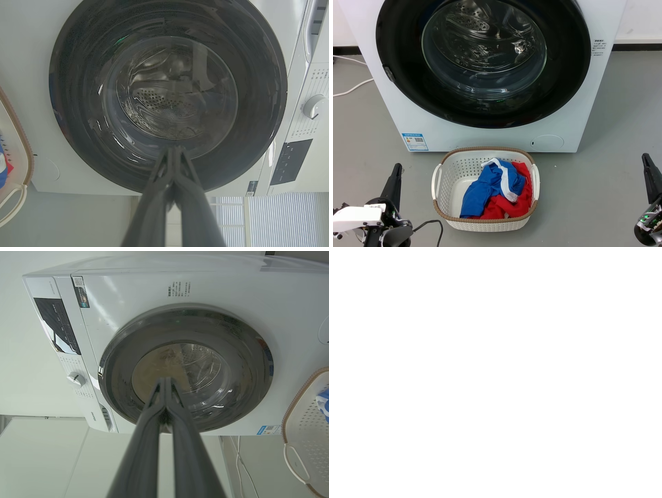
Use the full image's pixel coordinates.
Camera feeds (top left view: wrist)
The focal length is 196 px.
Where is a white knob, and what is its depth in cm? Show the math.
Location: (314, 106)
Edge pixels: (310, 118), (323, 95)
Apparent size = √((323 - 310)² + (118 - 95)²) = 26 px
Actual size ≈ 5.6 cm
Depth = focal length · actual size / apparent size = 196 · 5.6 / 26 = 42.2 cm
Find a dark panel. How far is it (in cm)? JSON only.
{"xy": [290, 161], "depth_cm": 53.8}
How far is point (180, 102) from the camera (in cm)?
48.2
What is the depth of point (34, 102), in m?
0.449
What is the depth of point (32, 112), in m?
0.464
